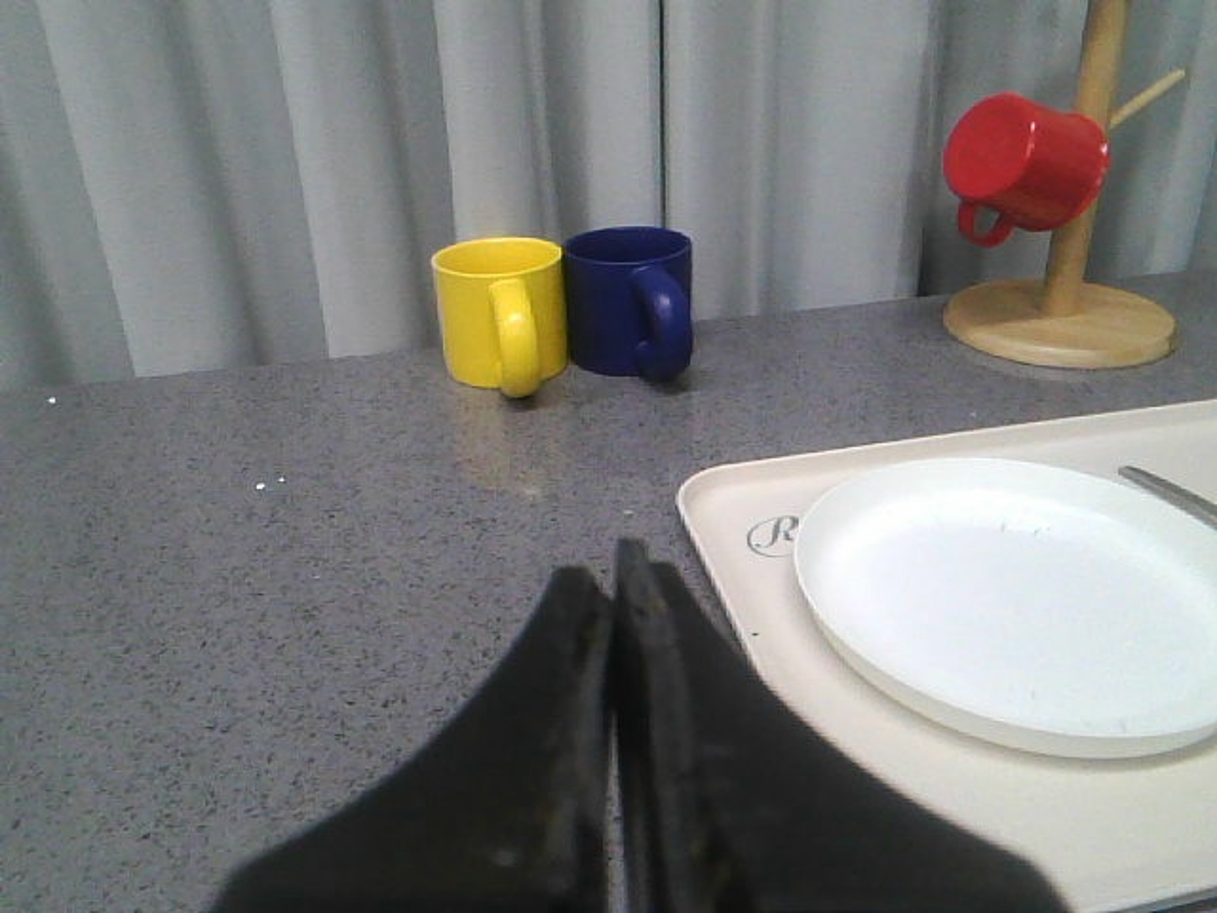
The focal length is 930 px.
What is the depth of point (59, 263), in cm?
67.0
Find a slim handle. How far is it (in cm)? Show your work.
Location: (508, 295)
Endpoints: (509, 280), (523, 396)
Apparent size = √((523 − 509)² + (396 − 280)²) = 117 px
Physical size ≈ 7.3 cm
Distance from the camera = focal length × physical size ÷ apparent size = 930 × 7.3 ÷ 117 = 58.0 cm
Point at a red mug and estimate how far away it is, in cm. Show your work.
Location: (1023, 160)
Endpoints: (1009, 93), (1044, 228)
Apparent size = √((1044 − 1009)² + (228 − 93)²) = 139 px
Physical size ≈ 8.7 cm
Distance from the camera = focal length × physical size ÷ apparent size = 930 × 8.7 ÷ 139 = 58.2 cm
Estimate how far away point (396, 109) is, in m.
0.651
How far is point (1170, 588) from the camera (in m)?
0.397
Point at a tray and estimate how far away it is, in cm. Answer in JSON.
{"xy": [1122, 832], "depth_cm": 29.8}
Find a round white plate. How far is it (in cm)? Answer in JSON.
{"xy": [1029, 603], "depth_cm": 39.7}
